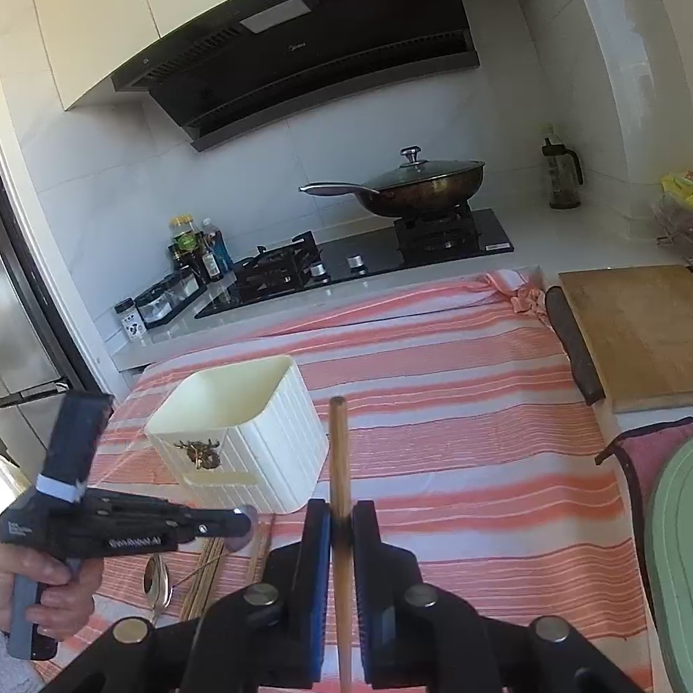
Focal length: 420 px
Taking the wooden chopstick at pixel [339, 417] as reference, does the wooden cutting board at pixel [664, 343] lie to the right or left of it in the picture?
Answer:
right
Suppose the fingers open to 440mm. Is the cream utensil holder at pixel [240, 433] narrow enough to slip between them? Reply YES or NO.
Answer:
YES.
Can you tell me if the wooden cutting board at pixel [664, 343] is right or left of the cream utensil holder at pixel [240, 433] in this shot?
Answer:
right
